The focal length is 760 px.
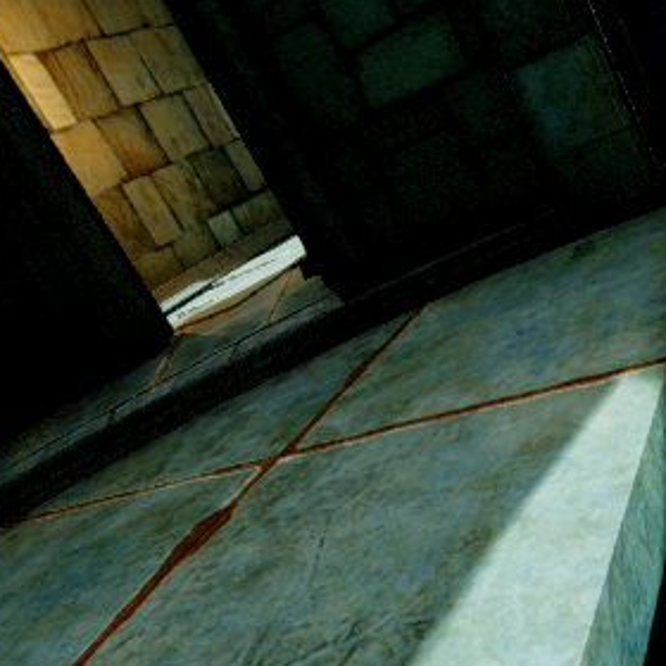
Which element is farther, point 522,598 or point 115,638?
point 115,638

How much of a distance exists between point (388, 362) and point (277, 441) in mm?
503

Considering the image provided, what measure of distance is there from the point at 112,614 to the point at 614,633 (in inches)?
57.0

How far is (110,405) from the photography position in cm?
486

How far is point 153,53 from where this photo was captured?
9.29 metres

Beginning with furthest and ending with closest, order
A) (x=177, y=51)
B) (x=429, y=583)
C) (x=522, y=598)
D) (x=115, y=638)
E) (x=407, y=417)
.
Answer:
(x=177, y=51)
(x=407, y=417)
(x=115, y=638)
(x=429, y=583)
(x=522, y=598)

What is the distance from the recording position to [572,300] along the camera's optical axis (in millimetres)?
2482

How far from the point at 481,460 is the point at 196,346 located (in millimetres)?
3722

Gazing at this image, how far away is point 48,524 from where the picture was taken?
3.38 m

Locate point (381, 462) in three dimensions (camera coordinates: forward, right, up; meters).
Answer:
(2.13, 0.15, -0.36)

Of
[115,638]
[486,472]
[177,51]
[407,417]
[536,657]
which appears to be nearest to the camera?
[536,657]

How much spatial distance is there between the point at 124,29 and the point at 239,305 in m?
4.61

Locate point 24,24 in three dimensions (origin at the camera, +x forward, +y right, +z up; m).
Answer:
(8.19, -2.92, 3.04)

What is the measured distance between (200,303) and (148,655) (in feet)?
19.2

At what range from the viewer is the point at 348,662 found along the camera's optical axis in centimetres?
142

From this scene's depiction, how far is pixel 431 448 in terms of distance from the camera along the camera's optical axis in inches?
80.2

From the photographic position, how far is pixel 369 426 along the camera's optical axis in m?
2.43

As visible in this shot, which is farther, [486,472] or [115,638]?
[115,638]

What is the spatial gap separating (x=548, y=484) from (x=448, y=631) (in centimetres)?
39

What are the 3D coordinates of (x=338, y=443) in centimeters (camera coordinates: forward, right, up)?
(244, 4, -34)

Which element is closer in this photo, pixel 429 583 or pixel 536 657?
pixel 536 657

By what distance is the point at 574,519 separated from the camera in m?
1.39

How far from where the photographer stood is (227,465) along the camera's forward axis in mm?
2853
